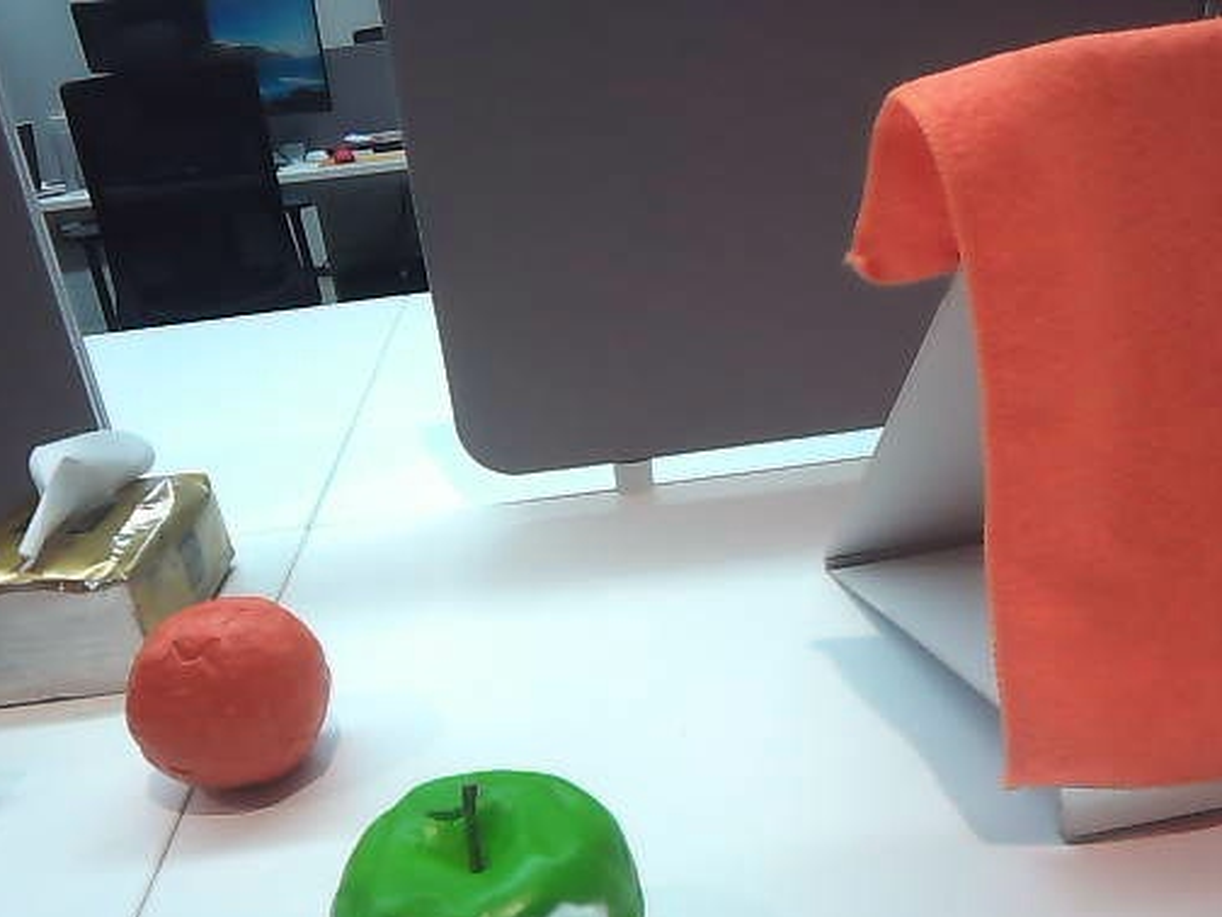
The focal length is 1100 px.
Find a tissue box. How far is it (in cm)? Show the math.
Position in the image: (69, 595)
Endpoints: (57, 537), (112, 692)
Apparent size = √((112 - 57)² + (692 - 537)²) = 164 px
Actual size ≈ 7.7 cm
Distance = focal length · actual size / apparent size = 1100 · 7.7 / 164 = 51.6 cm
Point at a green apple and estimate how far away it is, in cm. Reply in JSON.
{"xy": [486, 910], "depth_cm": 25.4}
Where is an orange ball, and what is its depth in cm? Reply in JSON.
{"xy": [226, 692], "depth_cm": 38.9}
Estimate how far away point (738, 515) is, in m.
0.61
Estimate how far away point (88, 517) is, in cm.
54.0
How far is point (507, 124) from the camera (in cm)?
56.4
